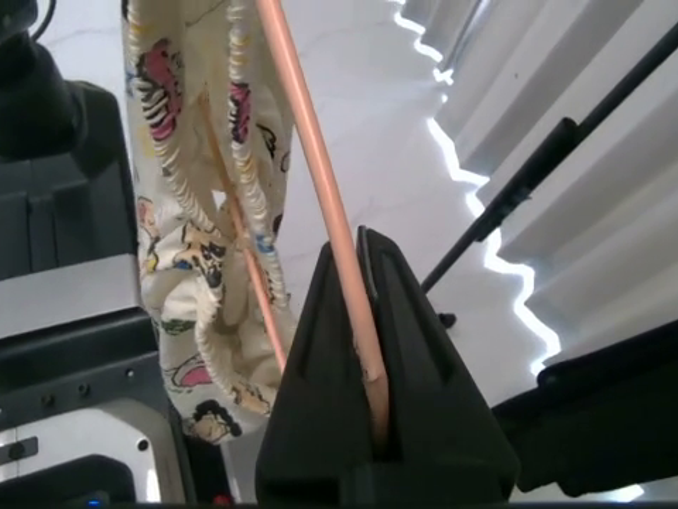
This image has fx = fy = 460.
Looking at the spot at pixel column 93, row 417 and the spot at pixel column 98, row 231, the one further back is the spot at pixel column 98, row 231.
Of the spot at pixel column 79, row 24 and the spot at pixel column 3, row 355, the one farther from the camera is the spot at pixel column 79, row 24.
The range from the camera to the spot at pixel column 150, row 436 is 319 mm.
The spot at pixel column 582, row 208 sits 1229 mm from the camera.
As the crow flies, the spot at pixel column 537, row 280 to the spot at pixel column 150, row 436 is 1274 mm.
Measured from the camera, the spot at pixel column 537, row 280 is 1368 mm away.
